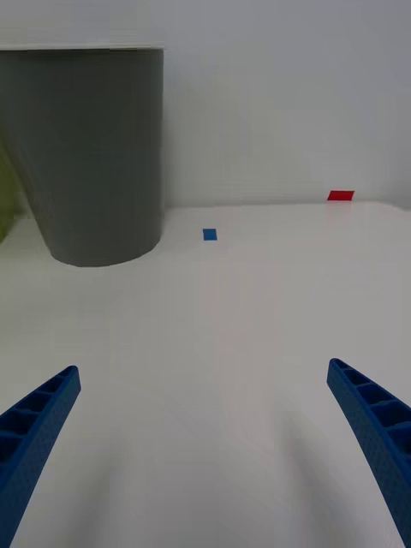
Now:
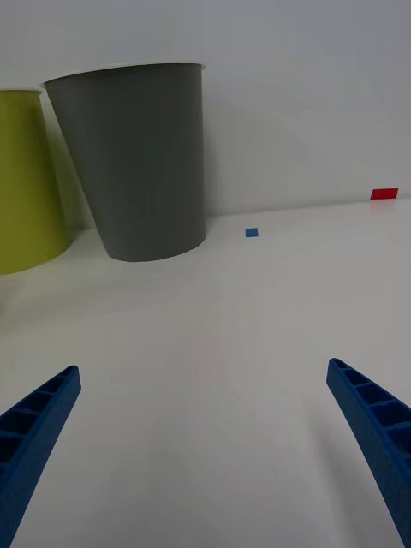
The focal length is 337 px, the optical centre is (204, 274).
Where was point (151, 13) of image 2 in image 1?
out of view
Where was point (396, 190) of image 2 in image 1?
[352, 192]
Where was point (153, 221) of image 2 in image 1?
[105, 224]
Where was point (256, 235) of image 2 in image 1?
[214, 237]
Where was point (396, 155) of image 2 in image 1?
[353, 157]
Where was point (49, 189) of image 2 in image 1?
out of view
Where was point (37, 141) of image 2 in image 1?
out of view
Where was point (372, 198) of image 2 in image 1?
[329, 199]
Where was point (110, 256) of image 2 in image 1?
[54, 258]
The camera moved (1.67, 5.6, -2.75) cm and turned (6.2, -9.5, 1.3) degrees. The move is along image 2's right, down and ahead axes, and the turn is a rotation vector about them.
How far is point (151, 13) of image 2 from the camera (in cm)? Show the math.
Match in image 1: out of view, so can't triangulate
Depth ≈ 47.1 cm
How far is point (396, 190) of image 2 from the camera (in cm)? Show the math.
Match in image 1: (352, 192)
Lens distortion: small
With the camera's turn undone = (352, 192) rotated by (-6.2, 9.5, -1.3) degrees = (419, 220)
Parallax in y = 220 - 190 = 30 px
Pixels from centre = 220 - 274 = -54 px
Depth = (focal length · move down - pixels from centre · move ahead) / parallax = (337 · 5.6 - (-54) · (-2.75)) / 30 = (1887.2 - 148.5) / 30 = 1738.7 / 30 = 58.0 cm
